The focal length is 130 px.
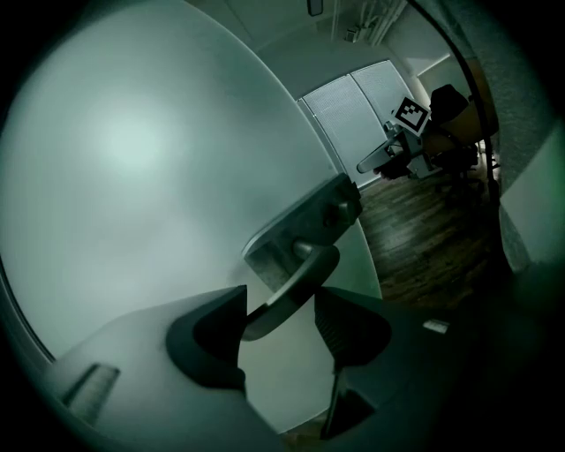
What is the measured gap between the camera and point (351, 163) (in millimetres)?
2498

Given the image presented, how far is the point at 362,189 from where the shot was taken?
2.572 metres

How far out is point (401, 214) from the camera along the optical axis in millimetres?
1334

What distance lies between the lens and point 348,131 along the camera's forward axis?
7.385 ft

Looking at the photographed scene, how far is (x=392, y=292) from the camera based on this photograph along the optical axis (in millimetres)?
786

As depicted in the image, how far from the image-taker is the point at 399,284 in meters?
0.793

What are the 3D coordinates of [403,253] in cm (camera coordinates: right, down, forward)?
(110.2, 27.7, 96.3)

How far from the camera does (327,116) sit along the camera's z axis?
2220mm

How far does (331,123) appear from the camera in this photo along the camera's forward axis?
7.420 feet

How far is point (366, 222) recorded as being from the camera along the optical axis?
5.447ft
